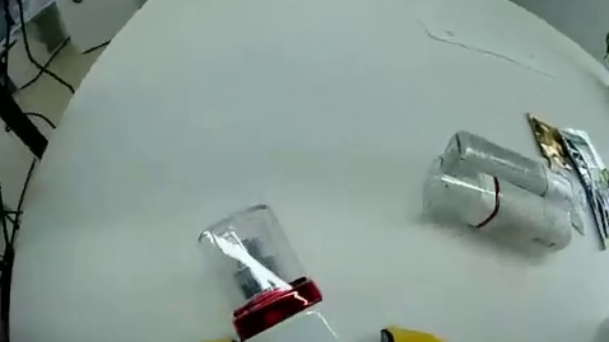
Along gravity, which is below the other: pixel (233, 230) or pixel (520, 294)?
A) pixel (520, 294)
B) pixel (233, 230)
A
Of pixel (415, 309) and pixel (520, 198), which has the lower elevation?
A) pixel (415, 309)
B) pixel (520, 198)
A
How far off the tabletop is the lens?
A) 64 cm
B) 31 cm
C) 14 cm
C
